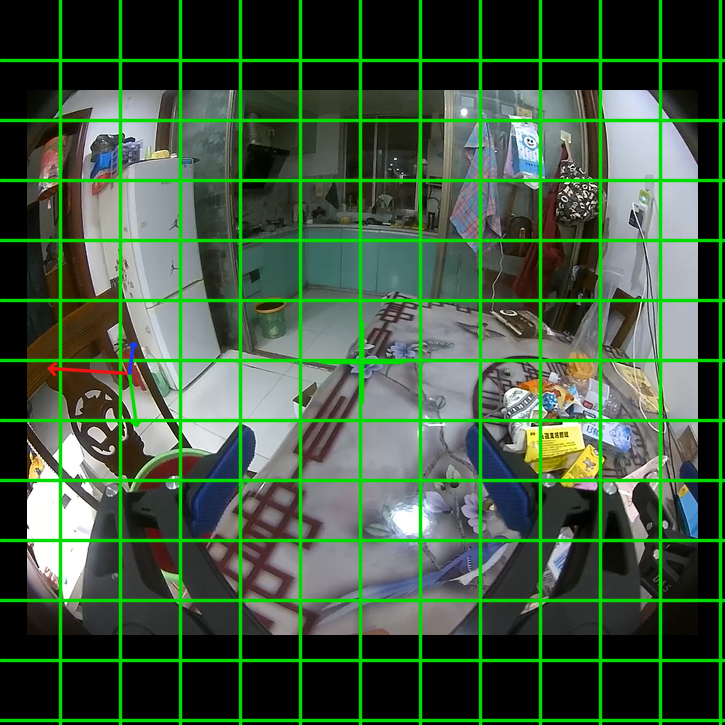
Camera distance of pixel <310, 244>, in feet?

7.5 feet

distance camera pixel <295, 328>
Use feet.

6.4 feet

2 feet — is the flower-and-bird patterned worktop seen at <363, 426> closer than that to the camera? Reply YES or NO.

YES

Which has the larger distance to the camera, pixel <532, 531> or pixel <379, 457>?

Pixel <379, 457>

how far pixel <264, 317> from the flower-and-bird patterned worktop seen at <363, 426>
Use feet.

5.2 feet

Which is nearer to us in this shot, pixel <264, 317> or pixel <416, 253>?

Pixel <264, 317>

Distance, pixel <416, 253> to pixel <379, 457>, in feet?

6.9 feet

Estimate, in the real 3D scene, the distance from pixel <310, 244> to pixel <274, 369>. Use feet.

4.6 feet

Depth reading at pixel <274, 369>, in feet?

5.0 feet

